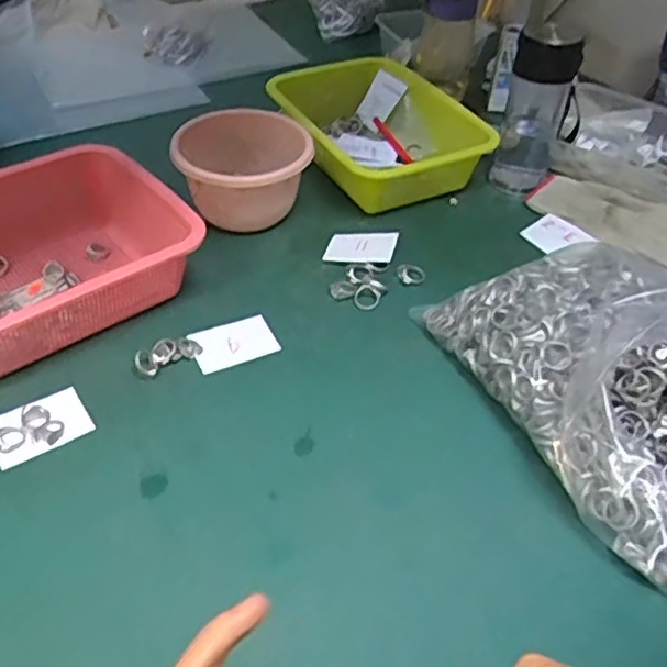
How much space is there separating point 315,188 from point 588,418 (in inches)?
18.71

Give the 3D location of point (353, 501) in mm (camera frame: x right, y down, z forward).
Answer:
(15, 128, 530)

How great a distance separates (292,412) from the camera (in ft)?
1.939

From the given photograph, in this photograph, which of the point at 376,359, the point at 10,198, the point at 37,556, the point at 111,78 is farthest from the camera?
the point at 111,78

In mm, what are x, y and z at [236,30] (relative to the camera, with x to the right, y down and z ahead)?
(-173, -544, 1230)

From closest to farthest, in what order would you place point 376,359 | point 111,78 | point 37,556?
point 37,556, point 376,359, point 111,78

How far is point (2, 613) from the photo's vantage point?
1.526ft

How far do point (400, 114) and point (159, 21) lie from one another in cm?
49.6

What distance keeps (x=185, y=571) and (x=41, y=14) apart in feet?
5.933

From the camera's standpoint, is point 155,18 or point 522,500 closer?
point 522,500

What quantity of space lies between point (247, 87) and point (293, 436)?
2.285 ft

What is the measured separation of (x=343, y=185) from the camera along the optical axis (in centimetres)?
82.6

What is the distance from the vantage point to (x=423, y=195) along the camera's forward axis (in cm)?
81.0

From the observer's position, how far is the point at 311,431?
0.579 m

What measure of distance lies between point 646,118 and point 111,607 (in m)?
0.836

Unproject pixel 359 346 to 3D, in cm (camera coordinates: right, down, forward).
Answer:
(2.5, 1.2, 65.5)

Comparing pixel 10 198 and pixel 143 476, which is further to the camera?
pixel 10 198

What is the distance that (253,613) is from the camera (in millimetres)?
227

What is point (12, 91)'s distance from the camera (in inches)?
39.36

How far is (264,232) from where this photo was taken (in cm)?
79.0

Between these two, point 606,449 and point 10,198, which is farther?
point 10,198

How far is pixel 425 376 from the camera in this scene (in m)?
0.628

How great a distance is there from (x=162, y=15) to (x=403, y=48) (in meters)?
0.409
